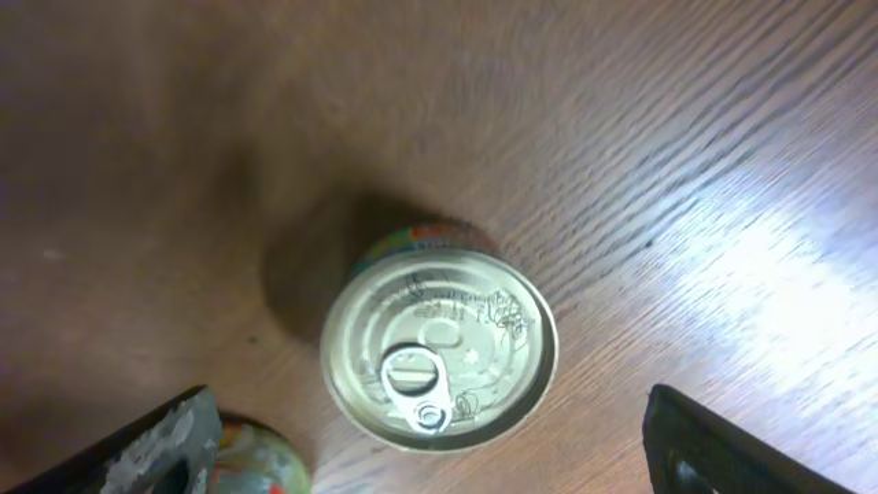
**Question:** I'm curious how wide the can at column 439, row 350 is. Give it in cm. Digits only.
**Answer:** 7.2

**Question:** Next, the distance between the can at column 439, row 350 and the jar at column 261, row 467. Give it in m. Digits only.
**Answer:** 0.094

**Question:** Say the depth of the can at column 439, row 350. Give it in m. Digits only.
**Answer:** 0.142

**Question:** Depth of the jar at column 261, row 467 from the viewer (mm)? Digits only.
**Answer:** 175

